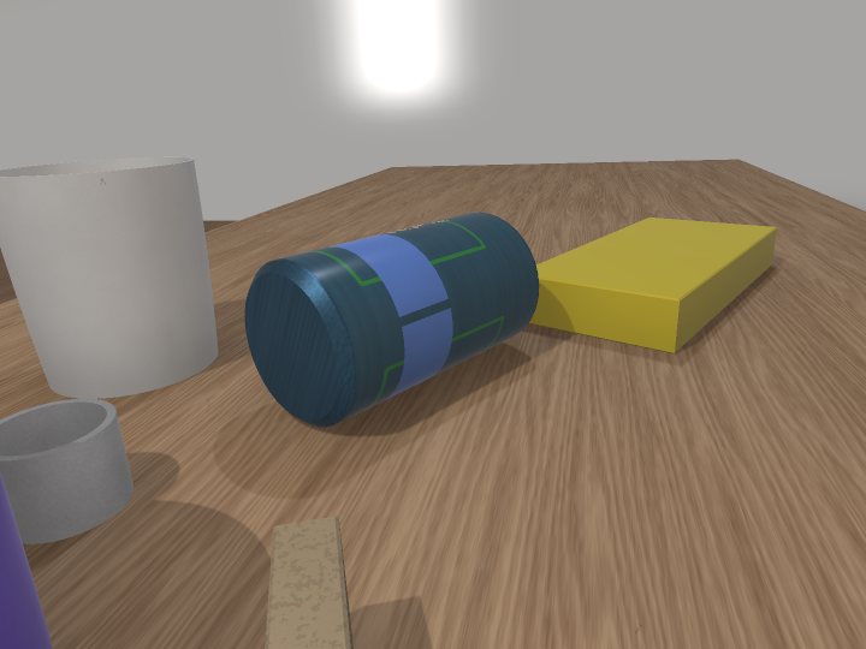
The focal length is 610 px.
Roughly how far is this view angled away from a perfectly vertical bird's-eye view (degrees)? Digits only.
70

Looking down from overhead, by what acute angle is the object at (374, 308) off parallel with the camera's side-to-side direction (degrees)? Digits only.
47

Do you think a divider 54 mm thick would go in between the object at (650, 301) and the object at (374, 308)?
No

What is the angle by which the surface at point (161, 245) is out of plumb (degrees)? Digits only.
2

